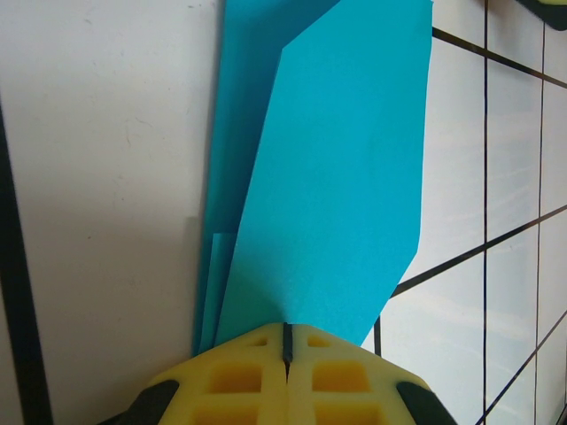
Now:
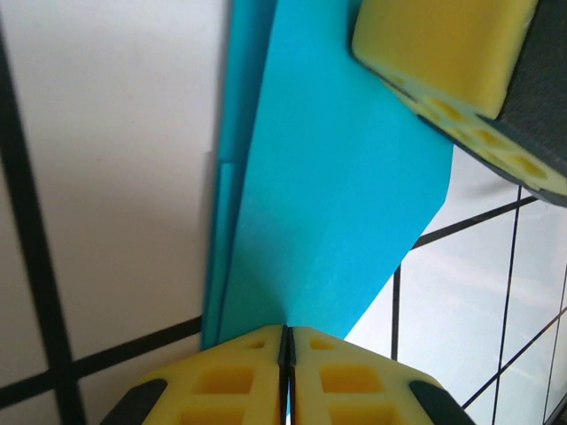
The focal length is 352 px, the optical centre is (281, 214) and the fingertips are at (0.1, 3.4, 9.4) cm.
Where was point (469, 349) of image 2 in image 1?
[454, 388]
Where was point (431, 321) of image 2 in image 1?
[415, 364]
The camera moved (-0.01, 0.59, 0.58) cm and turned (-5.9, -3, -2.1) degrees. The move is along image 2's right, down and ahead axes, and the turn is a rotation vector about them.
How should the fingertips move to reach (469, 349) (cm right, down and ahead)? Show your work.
In image 1: (454, 388)
Lens distortion: small
With the camera's turn undone = (454, 388) rotated by (5.9, 3, 2.1) degrees = (463, 355)
Parallax in x = 463 - 469 = -6 px, too small to triangulate
Depth by eye ≈ 17.0 cm
Right of the camera = (x - centre x) × depth / focal length = (469 - 281) × 17.0 / 352 = 9.1 cm
Down from the camera = (y - centre y) × depth / focal length = (349 - 214) × 17.0 / 352 = 6.5 cm
Offset = (right, down, depth) - fingertips = (9.1, 6.5, 17.0) - (0.1, 3.4, 9.4) = (9.0, 3.1, 7.6) cm
If I closed now, would that point be between the fingertips? no
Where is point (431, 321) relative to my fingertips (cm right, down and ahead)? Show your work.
In image 1: (415, 364)
Lens distortion: small
With the camera's turn undone = (415, 364) rotated by (5.9, 3, 2.1) degrees = (426, 330)
Parallax in y = 330 - 321 = 9 px, too small to triangulate
Depth by eye ≈ 14.3 cm
Right of the camera = (x - centre x) × depth / focal length = (431 - 281) × 14.3 / 352 = 6.1 cm
Down from the camera = (y - centre y) × depth / focal length = (321 - 214) × 14.3 / 352 = 4.3 cm
Offset = (right, down, depth) - fingertips = (6.1, 4.3, 14.3) - (0.1, 3.4, 9.4) = (6.0, 0.9, 4.9) cm
If I closed now, would that point be between the fingertips? no
